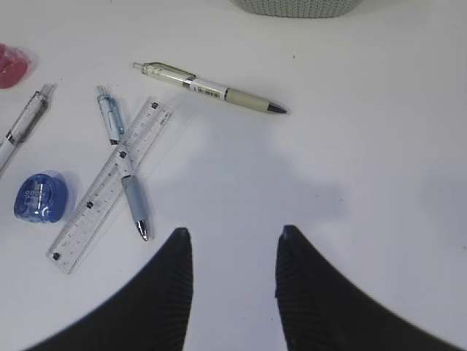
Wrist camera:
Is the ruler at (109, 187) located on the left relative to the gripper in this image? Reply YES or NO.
YES
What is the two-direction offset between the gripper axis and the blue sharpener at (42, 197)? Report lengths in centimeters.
Left: 15.2 cm and down: 7.7 cm
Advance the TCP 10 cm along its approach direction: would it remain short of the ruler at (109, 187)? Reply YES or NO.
YES
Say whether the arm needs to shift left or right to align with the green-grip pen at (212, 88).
Left
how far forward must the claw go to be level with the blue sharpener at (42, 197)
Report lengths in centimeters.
16.2 cm
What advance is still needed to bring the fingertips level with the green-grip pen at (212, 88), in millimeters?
212 mm
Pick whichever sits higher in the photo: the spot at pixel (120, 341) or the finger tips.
The finger tips
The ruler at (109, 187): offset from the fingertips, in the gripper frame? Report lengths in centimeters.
Left: 10.0 cm, down: 7.4 cm and forward: 17.3 cm
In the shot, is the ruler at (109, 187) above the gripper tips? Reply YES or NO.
YES
